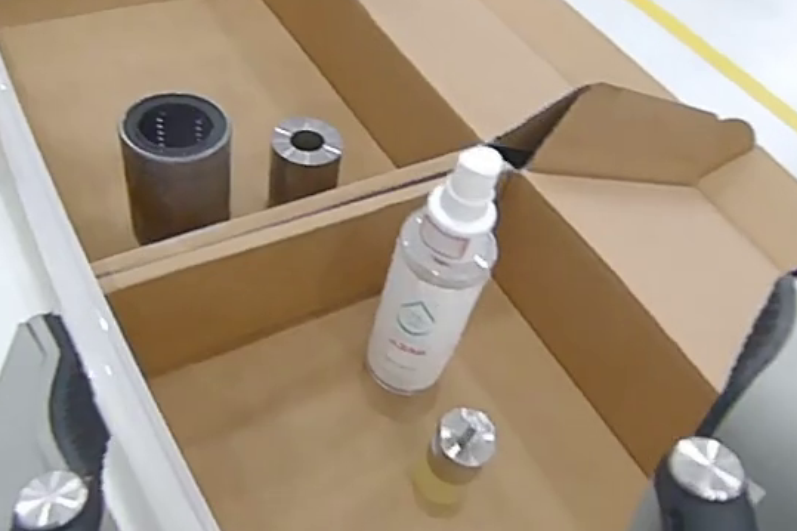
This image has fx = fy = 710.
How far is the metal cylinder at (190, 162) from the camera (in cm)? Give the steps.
Physical size ≈ 4.9 cm
Opposite edges: (124, 172), (229, 157)
Apparent size = √((229 - 124)² + (172 - 157)²) = 106 px
Distance = focal length × physical size / apparent size = 710 × 4.9 / 106 = 32.8 cm
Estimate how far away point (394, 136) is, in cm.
44.5
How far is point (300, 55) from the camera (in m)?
0.502
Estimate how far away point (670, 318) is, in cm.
33.3
